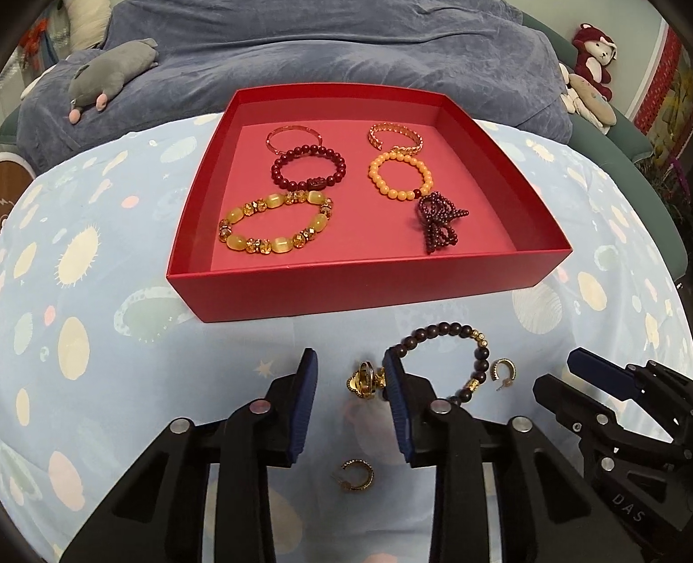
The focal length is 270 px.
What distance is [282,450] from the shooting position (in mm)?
64

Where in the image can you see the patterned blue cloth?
(104, 333)

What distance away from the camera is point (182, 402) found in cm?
11.9

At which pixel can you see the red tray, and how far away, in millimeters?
[349, 291], 136 millimeters

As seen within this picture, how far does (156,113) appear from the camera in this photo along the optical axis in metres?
0.54

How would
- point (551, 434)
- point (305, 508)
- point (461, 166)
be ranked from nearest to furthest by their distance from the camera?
point (305, 508) < point (551, 434) < point (461, 166)

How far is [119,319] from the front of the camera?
0.14 meters

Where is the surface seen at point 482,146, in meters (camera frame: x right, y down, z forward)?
(0.131, -0.132, 0.219)

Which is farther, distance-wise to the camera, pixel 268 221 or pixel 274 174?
pixel 274 174

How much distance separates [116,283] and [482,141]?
33.6 centimetres

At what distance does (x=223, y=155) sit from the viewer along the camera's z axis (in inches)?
7.51

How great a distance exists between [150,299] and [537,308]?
0.27m

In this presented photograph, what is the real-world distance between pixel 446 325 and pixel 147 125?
90.0cm

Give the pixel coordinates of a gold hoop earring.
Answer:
[358, 475]

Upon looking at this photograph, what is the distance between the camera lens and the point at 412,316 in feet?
0.52

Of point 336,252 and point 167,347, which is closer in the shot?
point 167,347

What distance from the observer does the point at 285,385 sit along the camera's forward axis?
92 mm

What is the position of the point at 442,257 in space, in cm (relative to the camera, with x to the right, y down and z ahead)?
(4.4, -1.1, 12.1)

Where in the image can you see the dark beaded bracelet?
(456, 351)

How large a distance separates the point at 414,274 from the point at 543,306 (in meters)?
0.13

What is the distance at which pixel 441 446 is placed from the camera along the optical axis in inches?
2.53
